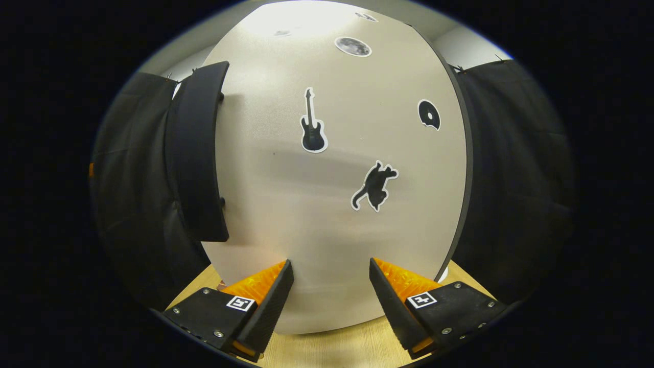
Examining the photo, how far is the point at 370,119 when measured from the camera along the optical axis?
0.12m

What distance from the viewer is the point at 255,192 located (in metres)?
0.11

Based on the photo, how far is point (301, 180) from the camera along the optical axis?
0.392 feet

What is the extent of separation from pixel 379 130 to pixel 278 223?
0.12 m

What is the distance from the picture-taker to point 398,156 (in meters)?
0.13

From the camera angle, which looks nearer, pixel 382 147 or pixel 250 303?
pixel 250 303

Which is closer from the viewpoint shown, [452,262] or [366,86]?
[366,86]

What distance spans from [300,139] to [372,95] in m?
0.07

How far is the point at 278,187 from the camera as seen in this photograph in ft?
0.38

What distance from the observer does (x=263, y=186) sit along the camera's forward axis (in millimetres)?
114

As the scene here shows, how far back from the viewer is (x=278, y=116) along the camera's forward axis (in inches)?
4.08

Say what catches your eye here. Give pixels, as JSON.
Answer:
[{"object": "dark handle", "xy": [196, 153]}]

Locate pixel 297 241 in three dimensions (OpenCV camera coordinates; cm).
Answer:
(-2.6, 5.1, 12.9)

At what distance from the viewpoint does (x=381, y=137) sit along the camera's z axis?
122mm

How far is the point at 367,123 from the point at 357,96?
0.03 metres

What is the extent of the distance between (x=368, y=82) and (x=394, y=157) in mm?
78

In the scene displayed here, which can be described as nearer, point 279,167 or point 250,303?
point 250,303

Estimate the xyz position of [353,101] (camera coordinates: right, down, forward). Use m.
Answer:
(0.020, -0.077, 0.111)
